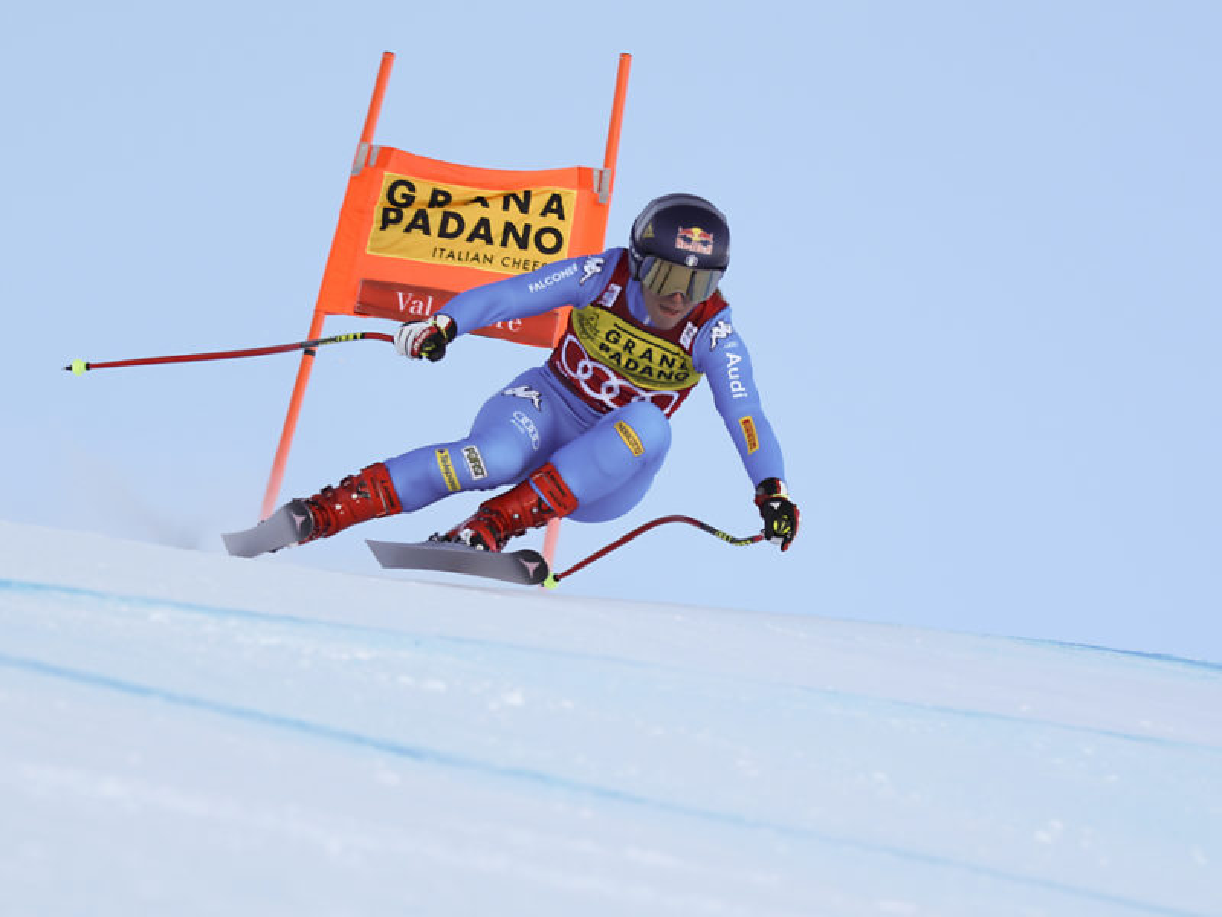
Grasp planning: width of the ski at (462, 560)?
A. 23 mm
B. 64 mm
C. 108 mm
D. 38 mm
B
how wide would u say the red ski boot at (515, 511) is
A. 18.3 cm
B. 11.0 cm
B
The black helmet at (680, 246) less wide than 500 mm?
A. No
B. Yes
B
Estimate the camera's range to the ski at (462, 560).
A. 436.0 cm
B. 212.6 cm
A
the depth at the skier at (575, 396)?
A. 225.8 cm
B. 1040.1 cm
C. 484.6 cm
C
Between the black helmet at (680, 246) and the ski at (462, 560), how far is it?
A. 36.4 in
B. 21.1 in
A
